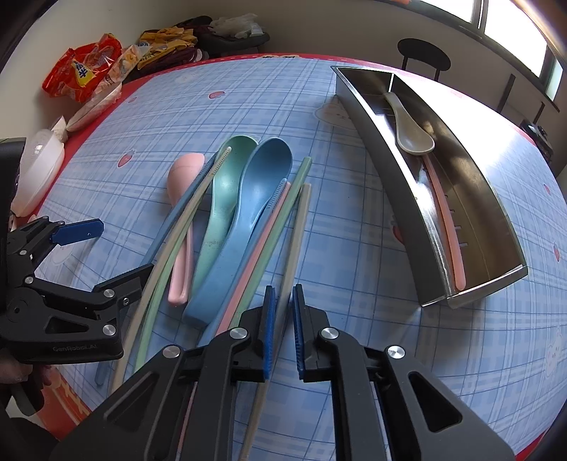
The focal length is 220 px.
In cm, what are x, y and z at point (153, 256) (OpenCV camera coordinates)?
(-9.7, 1.5, 14.4)

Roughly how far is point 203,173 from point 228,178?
2.1 centimetres

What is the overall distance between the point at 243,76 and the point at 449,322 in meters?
0.421

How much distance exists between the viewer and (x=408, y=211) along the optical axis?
0.124 meters

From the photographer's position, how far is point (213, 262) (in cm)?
12.1

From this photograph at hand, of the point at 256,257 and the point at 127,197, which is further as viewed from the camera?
the point at 127,197

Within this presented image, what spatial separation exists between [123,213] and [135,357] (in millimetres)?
137

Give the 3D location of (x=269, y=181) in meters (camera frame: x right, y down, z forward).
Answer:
(-0.009, -0.040, 0.155)

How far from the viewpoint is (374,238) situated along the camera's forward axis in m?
0.144

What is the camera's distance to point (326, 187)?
0.167 metres

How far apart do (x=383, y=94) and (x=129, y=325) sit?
1.168 ft

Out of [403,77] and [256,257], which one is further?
[403,77]

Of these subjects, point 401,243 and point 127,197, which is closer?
point 401,243

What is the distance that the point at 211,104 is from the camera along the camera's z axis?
0.250 meters

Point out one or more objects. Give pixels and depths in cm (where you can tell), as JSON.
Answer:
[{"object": "white plastic container", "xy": [38, 166]}, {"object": "round table", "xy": [354, 220], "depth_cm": 15.1}, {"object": "pink spoon", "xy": [184, 177], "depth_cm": 16.3}, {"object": "blue spoon", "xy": [255, 198], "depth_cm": 14.6}, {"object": "green spoon", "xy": [226, 184], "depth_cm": 15.5}, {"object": "pale beige chopstick", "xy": [299, 227], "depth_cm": 14.8}]

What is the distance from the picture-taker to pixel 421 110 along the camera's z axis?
177 millimetres

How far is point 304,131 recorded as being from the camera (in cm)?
20.2

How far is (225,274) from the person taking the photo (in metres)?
0.117
